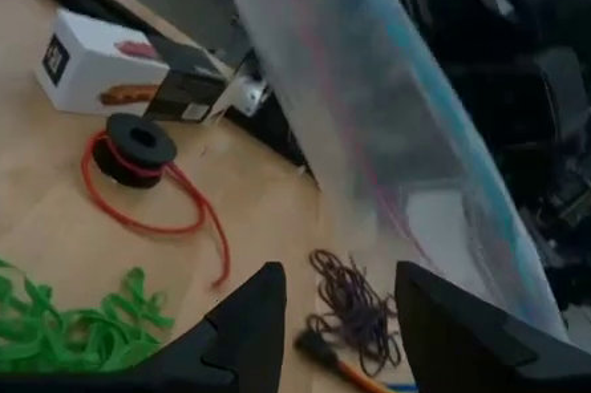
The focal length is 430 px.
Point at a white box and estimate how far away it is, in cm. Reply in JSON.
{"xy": [97, 81], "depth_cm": 39.8}
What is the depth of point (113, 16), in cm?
56.7
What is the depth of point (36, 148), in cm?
35.2
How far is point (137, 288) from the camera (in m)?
0.318
